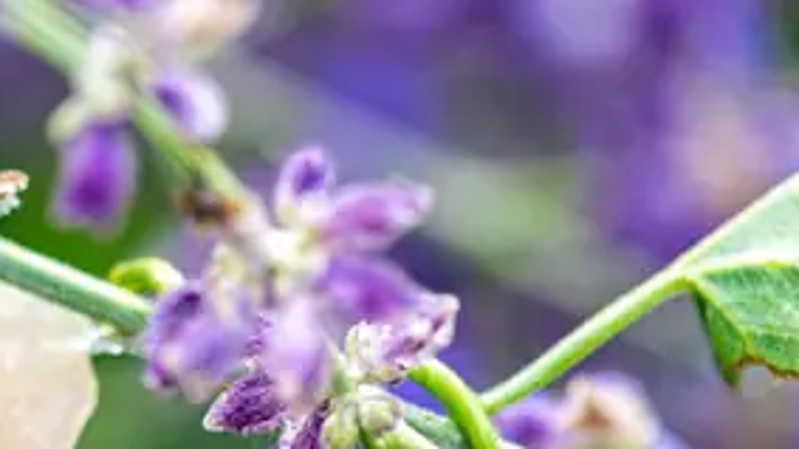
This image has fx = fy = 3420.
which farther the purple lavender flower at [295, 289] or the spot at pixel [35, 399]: spot at pixel [35, 399]
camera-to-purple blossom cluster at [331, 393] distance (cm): 13.6
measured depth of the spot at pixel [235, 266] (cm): 12.7
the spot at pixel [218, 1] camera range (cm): 13.2
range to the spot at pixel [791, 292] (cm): 14.9
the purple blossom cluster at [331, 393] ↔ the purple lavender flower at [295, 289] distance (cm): 1.1
